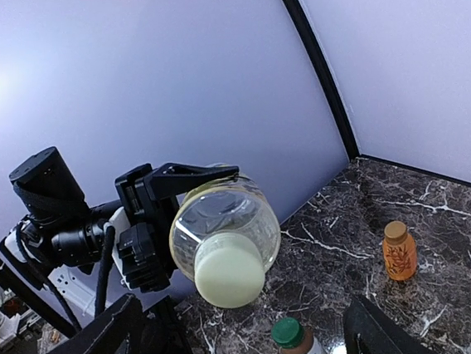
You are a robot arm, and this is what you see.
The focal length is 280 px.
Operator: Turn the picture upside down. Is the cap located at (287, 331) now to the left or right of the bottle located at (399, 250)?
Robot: right
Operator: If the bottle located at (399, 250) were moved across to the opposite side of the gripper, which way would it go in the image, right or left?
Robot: left
